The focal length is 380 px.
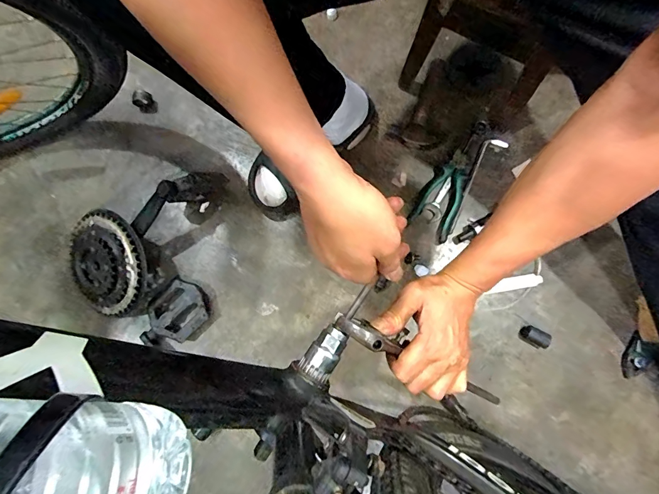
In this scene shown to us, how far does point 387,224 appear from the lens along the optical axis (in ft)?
0.954

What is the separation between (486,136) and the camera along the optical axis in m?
0.698

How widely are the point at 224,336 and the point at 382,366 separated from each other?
272 millimetres

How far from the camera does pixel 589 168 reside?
0.307 m

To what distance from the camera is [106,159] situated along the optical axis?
0.702 metres

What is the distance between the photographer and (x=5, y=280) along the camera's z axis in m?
0.686

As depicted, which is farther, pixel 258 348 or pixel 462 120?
pixel 462 120

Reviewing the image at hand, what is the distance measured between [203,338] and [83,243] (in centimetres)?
24.8

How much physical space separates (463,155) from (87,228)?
64.9cm

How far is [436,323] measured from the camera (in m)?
0.379

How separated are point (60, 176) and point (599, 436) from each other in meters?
1.041

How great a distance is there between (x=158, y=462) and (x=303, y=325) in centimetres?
47.5

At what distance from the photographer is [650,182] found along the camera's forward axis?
11.62 inches

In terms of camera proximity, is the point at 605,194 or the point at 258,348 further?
the point at 258,348

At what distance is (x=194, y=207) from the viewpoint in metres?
0.687

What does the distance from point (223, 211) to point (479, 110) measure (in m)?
0.518

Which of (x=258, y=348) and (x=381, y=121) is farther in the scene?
(x=381, y=121)

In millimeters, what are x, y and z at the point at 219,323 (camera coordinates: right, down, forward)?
(-188, 130, 652)

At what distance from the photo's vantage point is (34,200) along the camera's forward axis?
0.710 meters

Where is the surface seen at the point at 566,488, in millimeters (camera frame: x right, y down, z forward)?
(332, 339, 535)

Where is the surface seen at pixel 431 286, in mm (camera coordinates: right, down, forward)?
(103, 40, 385)

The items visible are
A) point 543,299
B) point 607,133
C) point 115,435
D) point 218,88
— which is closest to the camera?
point 115,435

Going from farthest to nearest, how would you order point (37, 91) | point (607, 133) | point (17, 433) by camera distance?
point (37, 91)
point (607, 133)
point (17, 433)
